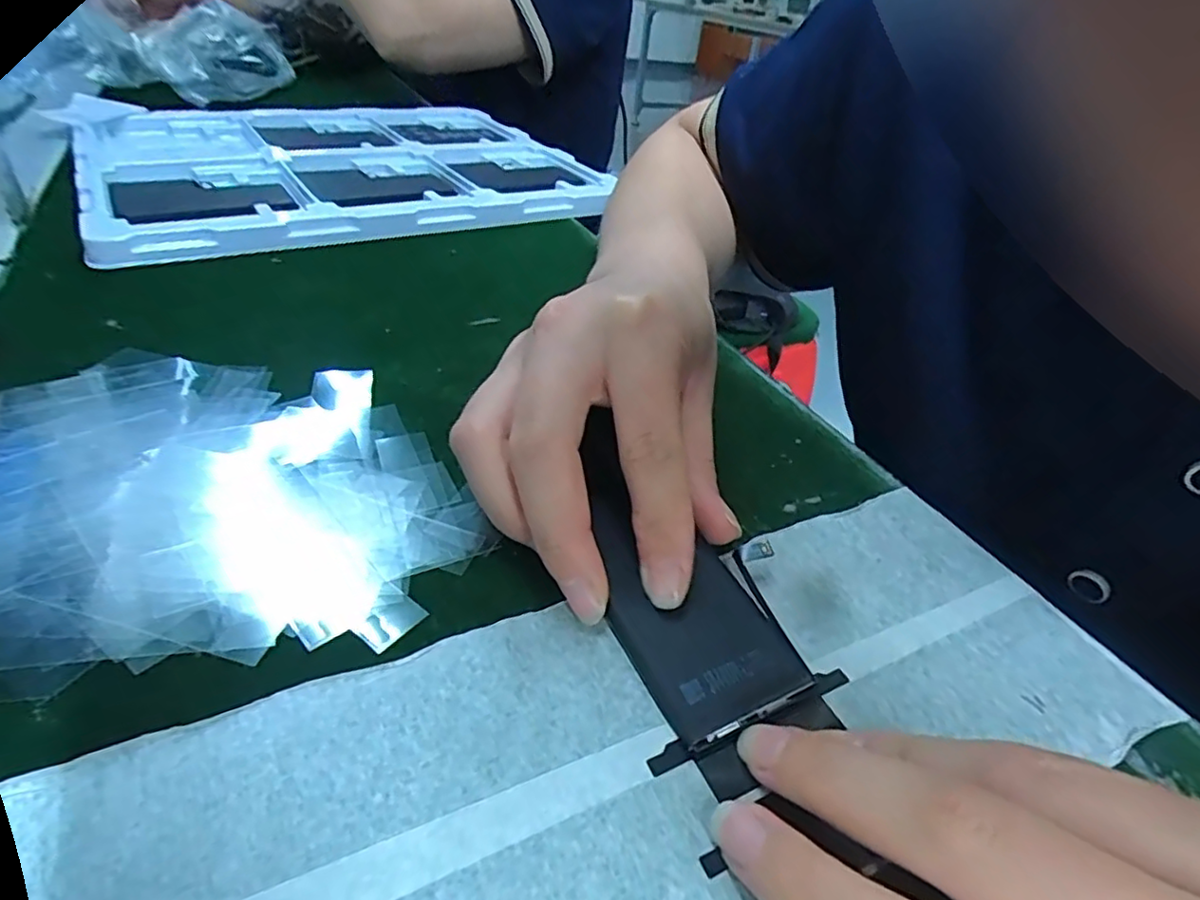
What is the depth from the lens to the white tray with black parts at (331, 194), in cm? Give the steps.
Edge pixels: (78, 236), (613, 176)
Actual span across the line of sight ≈ 38.9 cm
Apparent span = √((613 - 78)² + (236 - 176)²) = 538 px
Focal length ≈ 630 px
Depth = focal length × actual span / apparent span = 630 × 38.9 / 538 = 45.6 cm
